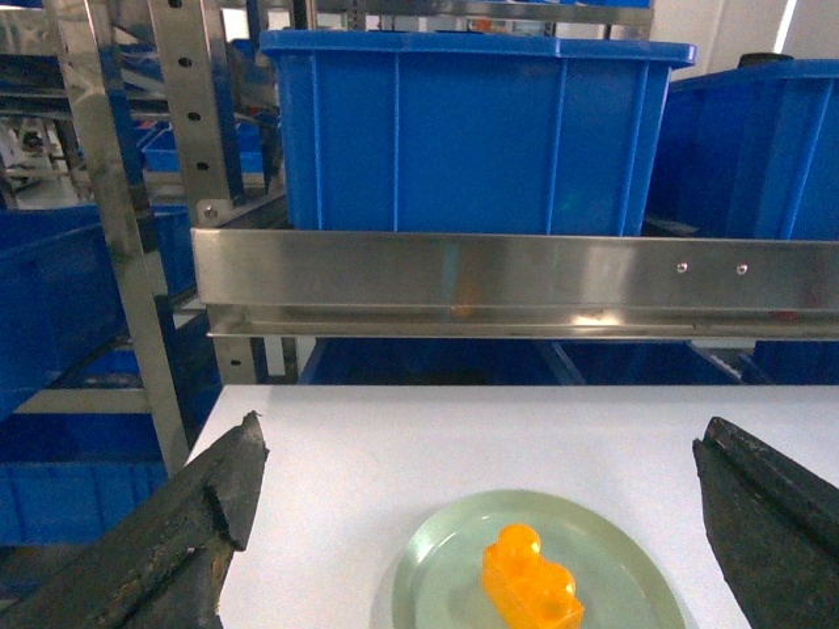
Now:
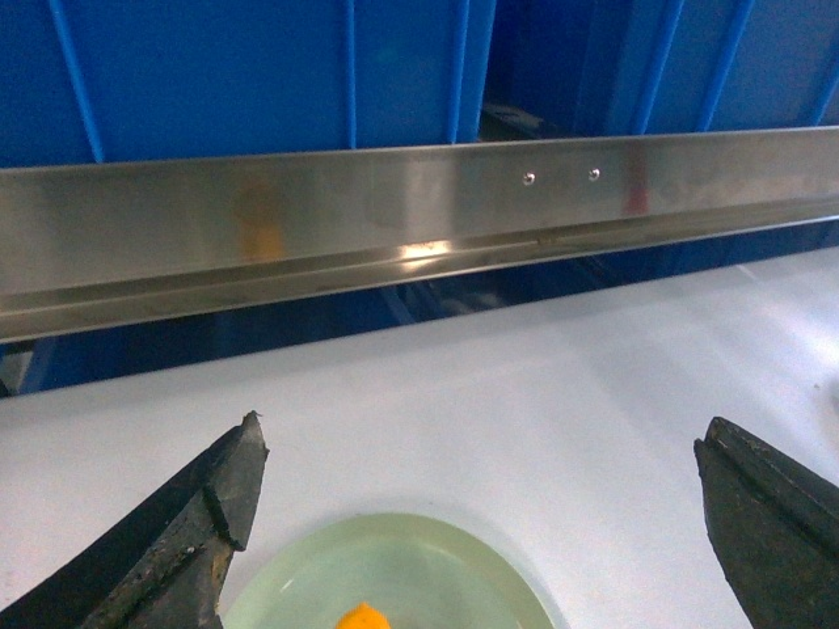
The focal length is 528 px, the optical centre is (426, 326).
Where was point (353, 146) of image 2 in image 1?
[547, 233]
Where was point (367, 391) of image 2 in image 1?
[535, 423]
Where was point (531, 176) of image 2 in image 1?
[684, 265]
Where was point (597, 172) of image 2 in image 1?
[744, 267]
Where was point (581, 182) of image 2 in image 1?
[730, 275]
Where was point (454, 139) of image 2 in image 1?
[621, 233]
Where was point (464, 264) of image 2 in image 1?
[628, 333]
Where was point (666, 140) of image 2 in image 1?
[811, 246]
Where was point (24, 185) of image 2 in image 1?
[354, 241]
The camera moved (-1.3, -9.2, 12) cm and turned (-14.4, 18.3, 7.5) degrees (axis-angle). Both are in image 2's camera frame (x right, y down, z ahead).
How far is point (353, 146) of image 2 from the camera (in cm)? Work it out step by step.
In image 1: (547, 233)
Lens distortion: small
Without the rotation = (547, 233) rotated by (14.4, -18.3, -7.5) degrees = (355, 84)
Parallax in y = 84 - 146 = -62 px
Pixels from centre = 84 - 326 = -242 px
Depth = (focal length * move down - pixels from centre * move ahead) / parallax = (528 * (-9.2) - (-242) * 12) / (-62) = (-4857.6 - (-2904)) / (-62) = -1953.6 / (-62) = 31.5 cm
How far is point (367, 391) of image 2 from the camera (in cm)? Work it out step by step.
In image 1: (535, 423)
Lens distortion: small
Without the rotation = (535, 423) rotated by (14.4, -18.3, -7.5) degrees = (367, 284)
Parallax in y = 284 - 391 = -107 px
Pixels from centre = 284 - 326 = -42 px
Depth = (focal length * move down - pixels from centre * move ahead) / parallax = (528 * (-9.2) - (-42) * 12) / (-107) = (-4857.6 - (-504)) / (-107) = -4353.6 / (-107) = 40.7 cm
